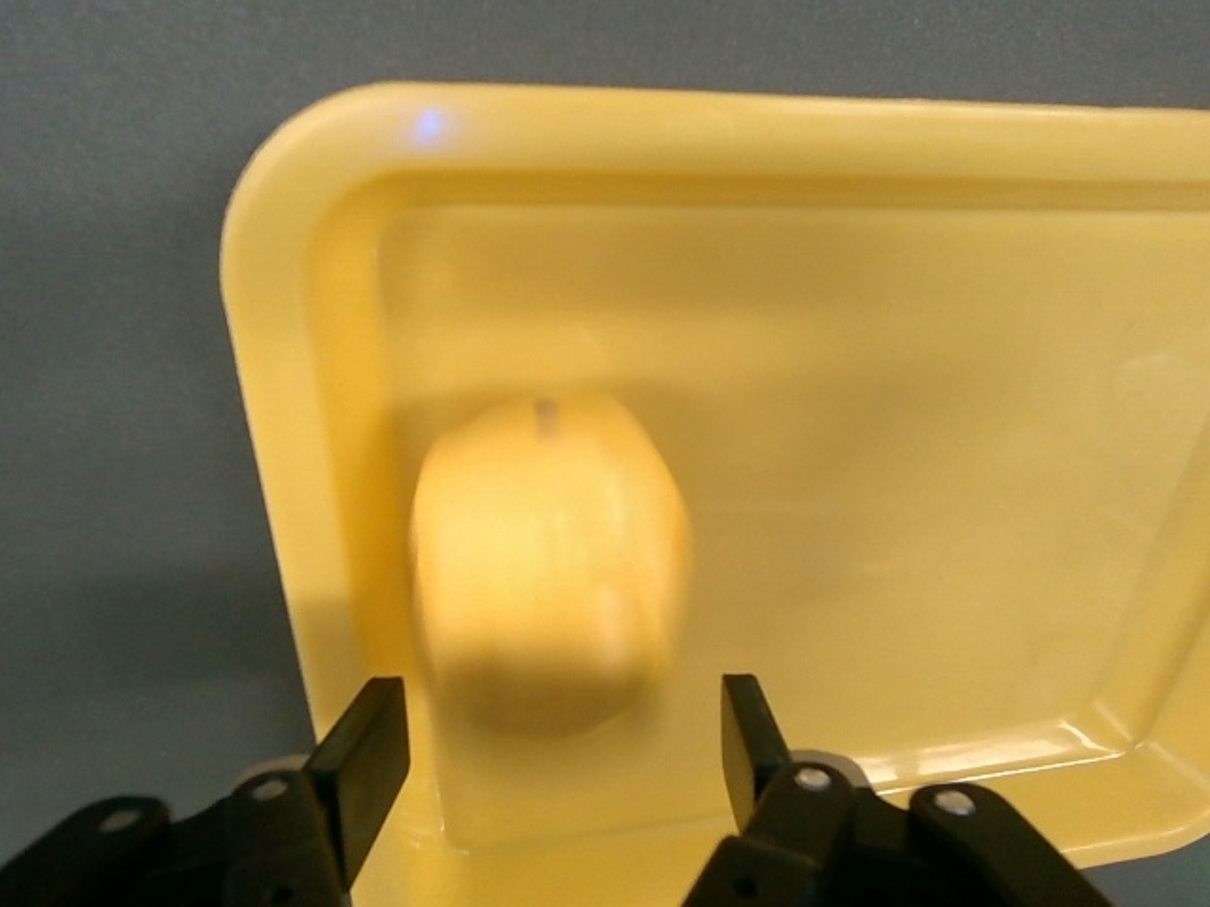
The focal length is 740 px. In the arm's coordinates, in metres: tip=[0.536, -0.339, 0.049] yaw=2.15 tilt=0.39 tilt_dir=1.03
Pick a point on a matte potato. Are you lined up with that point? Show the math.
Matte potato: pixel (549, 556)
Spot straight below the gripper: (560, 714)
Offset right in the picture ≈ 0.000 m
Offset up in the picture ≈ 0.042 m
Picture right, in the arm's axes = (cos(yaw), sin(yaw)) = (cos(2.15), sin(2.15)) = (-0.547, 0.837)
Picture up, in the arm's axes = (-sin(yaw), cos(yaw)) = (-0.837, -0.547)
Move = offset right * picture right + offset up * picture up = 0.000 * (-0.547, 0.837) + 0.042 * (-0.837, -0.547) = (-0.035, -0.023) m
Goal = tip + move = (0.536, -0.339) + (-0.035, -0.023) = (0.501, -0.362) m
Length of the move = sqrt((-0.035)^2 + (-0.023)^2) = 0.042 m
Lined up (within 0.02 m)? 0.042 >= 0.02, so no
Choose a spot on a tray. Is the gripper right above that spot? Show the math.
Tray: pixel (908, 246)
Spot straight below the gripper: (560, 714)
Offset right in the picture ≈ 0.095 m
Offset up in the picture ≈ 0.097 m
Picture right, in the arm's axes = (cos(yaw), sin(yaw)) = (cos(2.15), sin(2.15)) = (-0.547, 0.837)
Picture up, in the arm's axes = (-sin(yaw), cos(yaw)) = (-0.837, -0.547)
Move = offset right * picture right + offset up * picture up = 0.095 * (-0.547, 0.837) + 0.097 * (-0.837, -0.547) = (-0.133, 0.026) m
Goal = tip + move = (0.536, -0.339) + (-0.133, 0.026) = (0.403, -0.313) m
Length of the move = sqrt((-0.133)^2 + 0.026^2) = 0.136 m
Lined up (within 0.02 m)? 0.136 >= 0.02, so no
